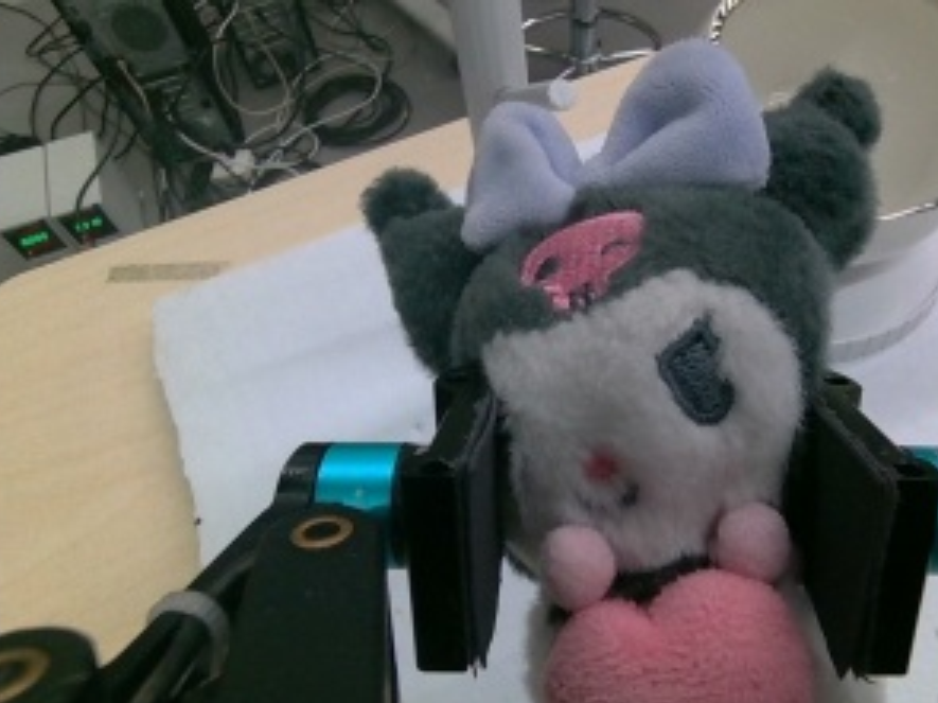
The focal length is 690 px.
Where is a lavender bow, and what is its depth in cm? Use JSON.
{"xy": [688, 138], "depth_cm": 8.5}
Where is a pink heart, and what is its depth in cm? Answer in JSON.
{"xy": [678, 675], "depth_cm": 7.1}
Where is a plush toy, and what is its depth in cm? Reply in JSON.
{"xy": [621, 278], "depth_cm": 8.1}
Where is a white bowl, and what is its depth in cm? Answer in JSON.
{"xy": [891, 39], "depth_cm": 31.3}
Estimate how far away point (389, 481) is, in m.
0.08
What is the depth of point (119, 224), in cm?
116.4
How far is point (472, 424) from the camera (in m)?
0.08
